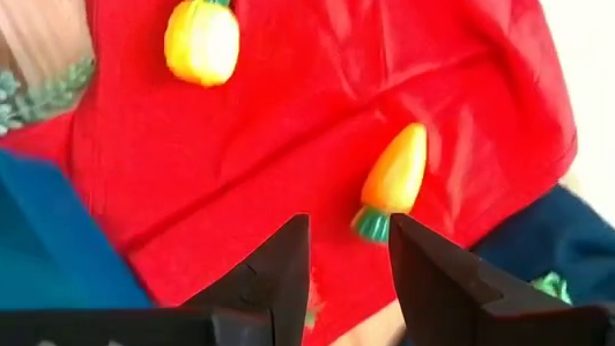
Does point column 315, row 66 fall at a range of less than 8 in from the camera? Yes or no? No
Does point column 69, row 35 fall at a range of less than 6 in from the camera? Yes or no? No
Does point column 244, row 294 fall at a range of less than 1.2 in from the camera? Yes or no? No
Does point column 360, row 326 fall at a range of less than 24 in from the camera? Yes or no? Yes
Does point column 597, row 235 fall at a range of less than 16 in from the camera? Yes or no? Yes
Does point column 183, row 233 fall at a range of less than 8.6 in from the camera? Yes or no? No
